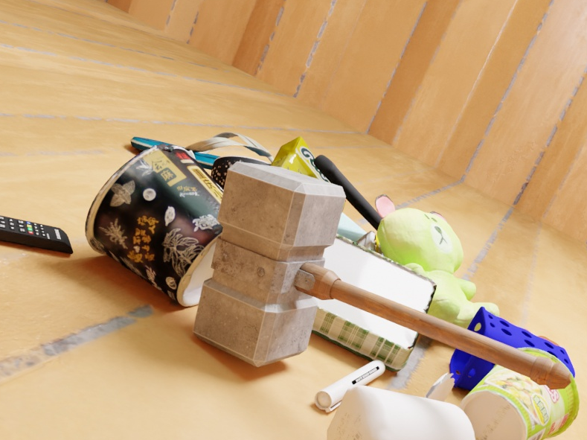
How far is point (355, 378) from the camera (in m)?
0.645
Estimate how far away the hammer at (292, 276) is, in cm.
56.1
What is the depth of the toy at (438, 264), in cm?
91.7
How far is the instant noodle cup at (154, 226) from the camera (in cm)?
66.7
